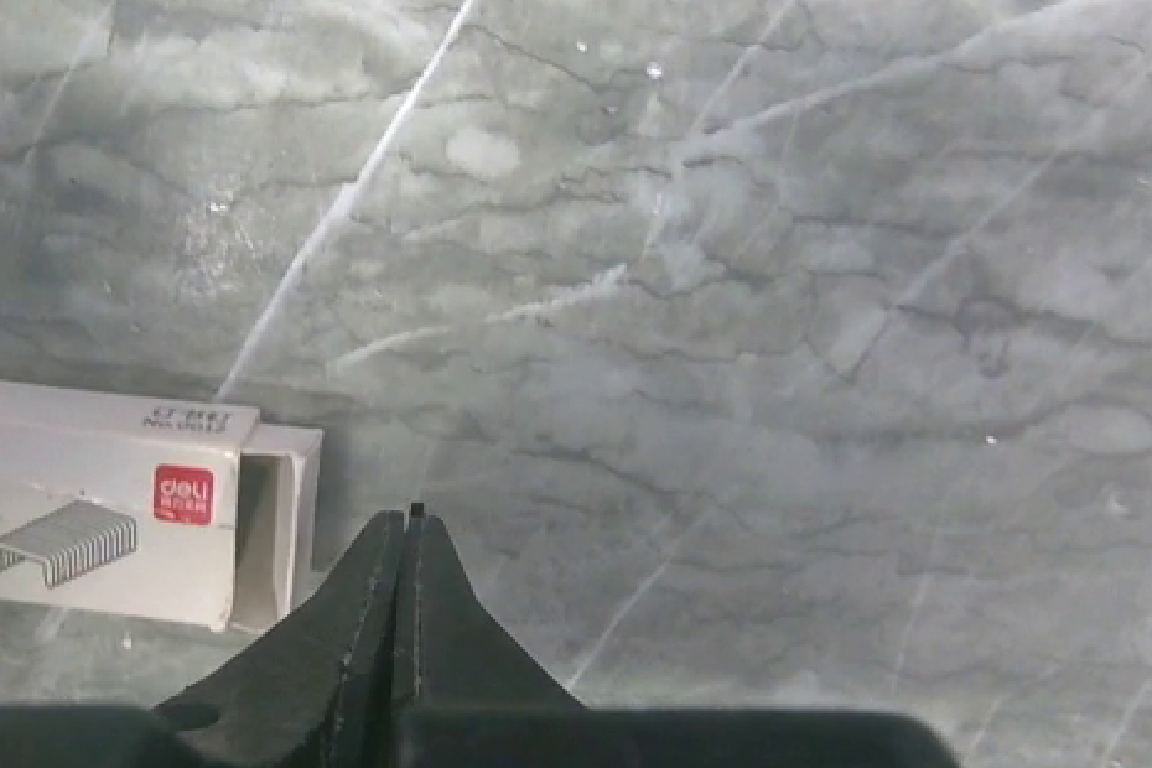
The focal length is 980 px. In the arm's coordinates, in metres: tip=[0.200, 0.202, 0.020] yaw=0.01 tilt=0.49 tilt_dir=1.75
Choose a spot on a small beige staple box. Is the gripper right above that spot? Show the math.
Small beige staple box: at (112, 504)
Going straight down, the gripper lands at: (415, 504)
Gap right in the picture: about -0.042 m
Gap up in the picture: about 0.008 m
Picture right, in the arm's axes = (cos(yaw), sin(yaw)) = (cos(0.01), sin(0.01)) = (1.000, 0.010)
Picture up, in the arm's axes = (-sin(yaw), cos(yaw)) = (-0.010, 1.000)
Move = gap right * picture right + gap up * picture up = -0.042 * (1.000, 0.010) + 0.008 * (-0.010, 1.000) = (-0.042, 0.008) m
New position = tip + move = (0.200, 0.202) + (-0.042, 0.008) = (0.158, 0.210) m
Length of the move = sqrt((-0.042)^2 + 0.008^2) = 0.043 m
Lined up (within 0.02 m)? 0.043 >= 0.02, so no
